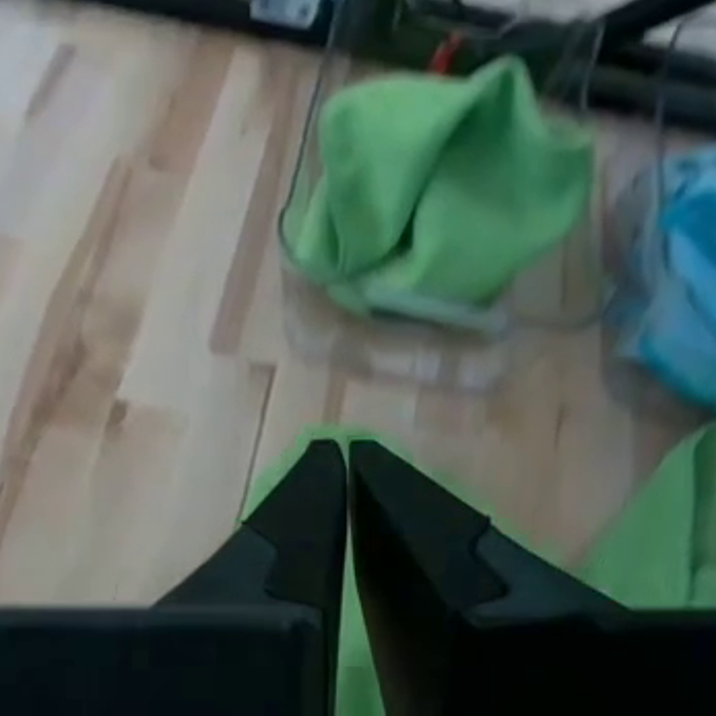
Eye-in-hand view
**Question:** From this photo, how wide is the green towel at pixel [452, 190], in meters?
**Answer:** 0.135 meters

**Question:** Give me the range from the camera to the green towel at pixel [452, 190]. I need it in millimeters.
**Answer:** 390 millimeters

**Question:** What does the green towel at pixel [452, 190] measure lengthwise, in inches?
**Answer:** 7.7 inches

